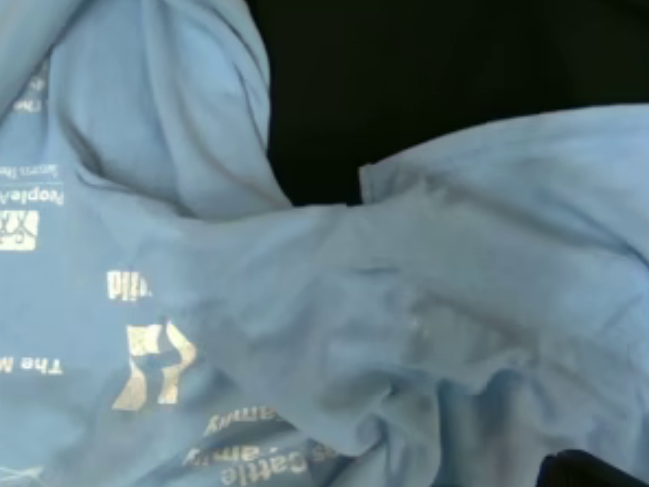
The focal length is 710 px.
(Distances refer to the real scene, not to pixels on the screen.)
pixel (x=172, y=38) distance from pixel (x=441, y=477): 20.2 centimetres
pixel (x=441, y=477) depth from viewpoint: 28.2 centimetres
pixel (x=540, y=417) camera depth: 28.0 centimetres
